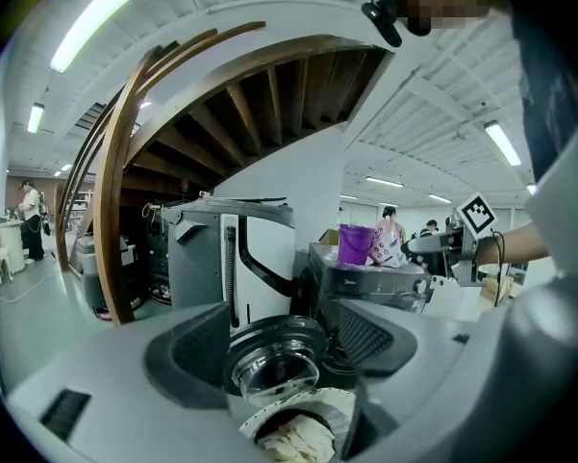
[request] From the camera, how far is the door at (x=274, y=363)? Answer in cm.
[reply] Looks like 35 centimetres.
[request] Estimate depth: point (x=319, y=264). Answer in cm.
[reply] Depth: 64 centimetres.
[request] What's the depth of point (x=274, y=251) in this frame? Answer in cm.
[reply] Its depth is about 66 centimetres.
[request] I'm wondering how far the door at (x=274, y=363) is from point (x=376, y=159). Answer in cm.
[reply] I get 368 centimetres.
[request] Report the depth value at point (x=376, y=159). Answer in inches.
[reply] I'd say 108 inches.
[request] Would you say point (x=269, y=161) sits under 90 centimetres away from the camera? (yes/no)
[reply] No
